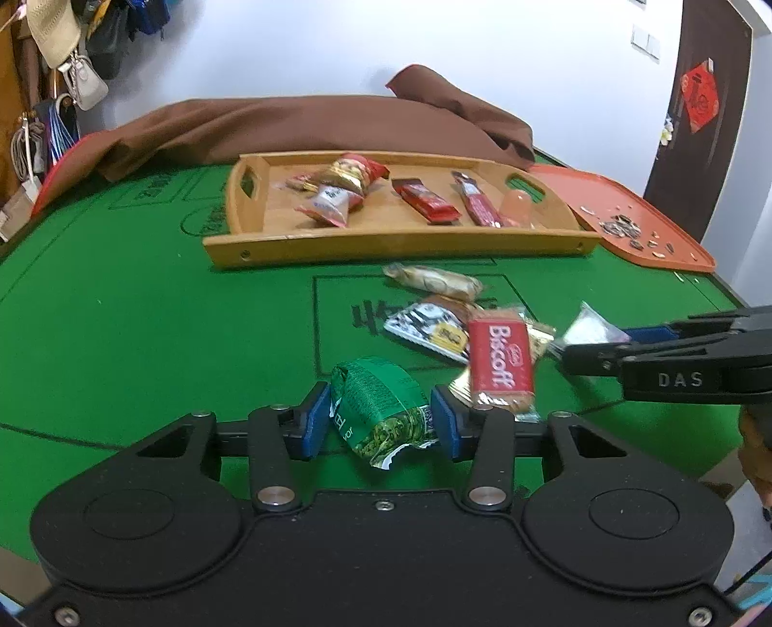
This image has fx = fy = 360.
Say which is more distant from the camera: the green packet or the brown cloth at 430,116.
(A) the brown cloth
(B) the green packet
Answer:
A
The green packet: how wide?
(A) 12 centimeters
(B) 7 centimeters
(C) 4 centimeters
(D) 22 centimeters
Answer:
C
